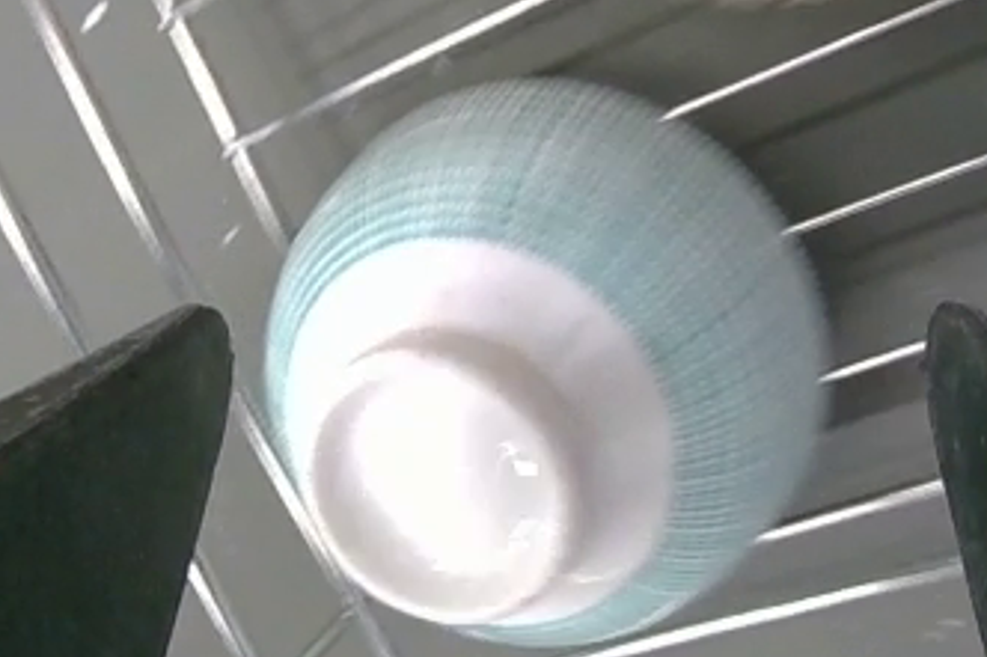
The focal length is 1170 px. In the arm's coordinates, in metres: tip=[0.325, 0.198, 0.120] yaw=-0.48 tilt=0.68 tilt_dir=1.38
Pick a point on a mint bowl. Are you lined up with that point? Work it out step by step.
Mint bowl: pixel (545, 361)
Spot straight below the gripper: (641, 238)
Error right in the picture ~ -0.013 m
Error up in the picture ~ -0.017 m
Picture right, in the arm's axes = (cos(yaw), sin(yaw)) = (cos(-0.48), sin(-0.48)) = (0.887, -0.462)
Picture up, in the arm's axes = (-sin(yaw), cos(yaw)) = (0.462, 0.887)
Move = error right * picture right + error up * picture up = -0.013 * (0.887, -0.462) + (-0.017) * (0.462, 0.887) = (-0.019, -0.009) m
Goal = tip + move = (0.325, 0.198) + (-0.019, -0.009) = (0.306, 0.189) m
Distance to move = sqrt((-0.019)**2 + (-0.009)**2) = 0.021 m
Lined up (within 0.02 m)? 0.021 >= 0.02, so no
